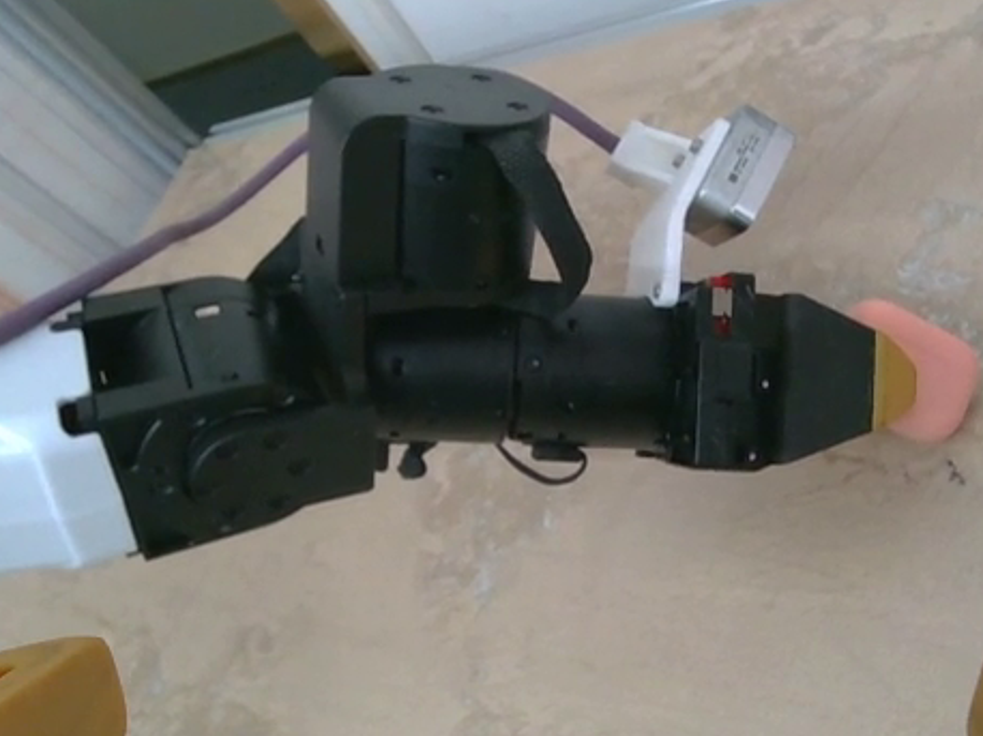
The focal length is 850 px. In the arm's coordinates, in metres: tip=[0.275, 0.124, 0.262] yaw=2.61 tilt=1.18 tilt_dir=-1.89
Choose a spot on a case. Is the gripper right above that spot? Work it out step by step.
Case: pixel (930, 380)
Where the gripper would land: below the image
Gap right in the image: about 0.056 m
Gap up in the image: about 0.170 m
Image right, in the arm's axes = (cos(yaw), sin(yaw)) = (cos(2.61), sin(2.61)) = (-0.862, 0.507)
Image up, in the arm's axes = (-sin(yaw), cos(yaw)) = (-0.507, -0.862)
Move = gap right * image right + gap up * image up = 0.056 * (-0.862, 0.507) + 0.170 * (-0.507, -0.862) = (-0.134, -0.118) m
Goal = tip + move = (0.275, 0.124) + (-0.134, -0.118) = (0.141, 0.006) m
Distance to move = sqrt((-0.134)^2 + (-0.118)^2) = 0.179 m
Lined up (within 0.02 m)? 0.179 >= 0.02, so no
